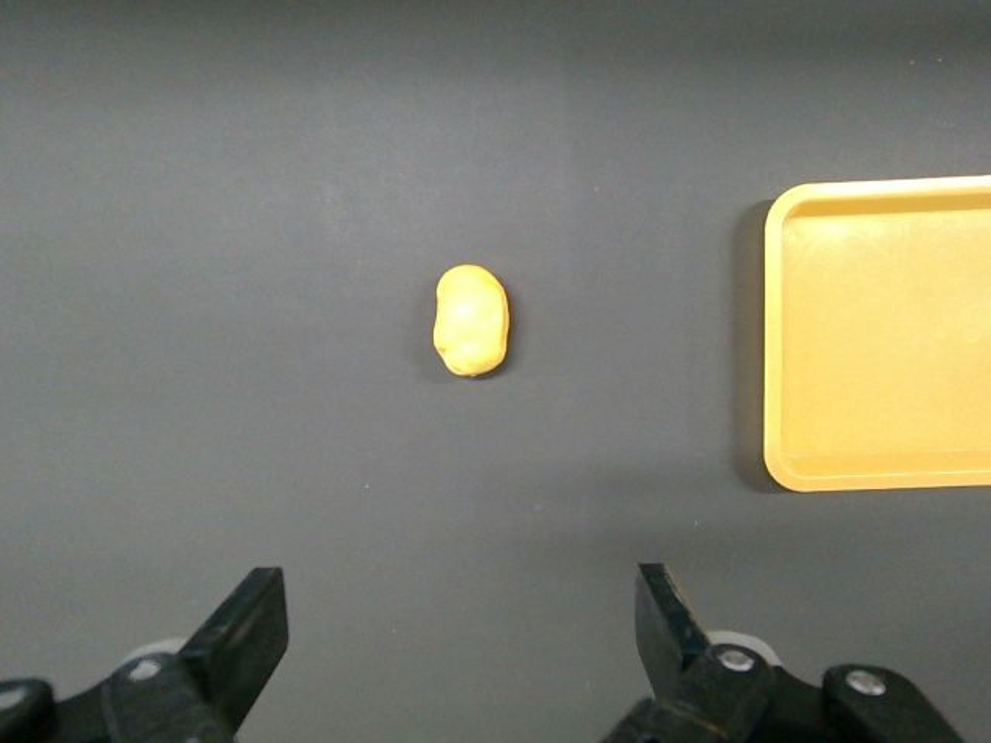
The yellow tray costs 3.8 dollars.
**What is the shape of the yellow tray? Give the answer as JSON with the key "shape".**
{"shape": "rectangle with rounded corners"}

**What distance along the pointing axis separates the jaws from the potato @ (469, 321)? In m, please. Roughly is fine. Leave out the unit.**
0.34

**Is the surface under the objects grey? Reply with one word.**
Yes

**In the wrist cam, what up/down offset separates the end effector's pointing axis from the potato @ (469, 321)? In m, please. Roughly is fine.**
up by 0.08

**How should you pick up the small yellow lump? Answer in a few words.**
Grip it gently across its sides

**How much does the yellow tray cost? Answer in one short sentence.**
The yellow tray costs 3.8 dollars.

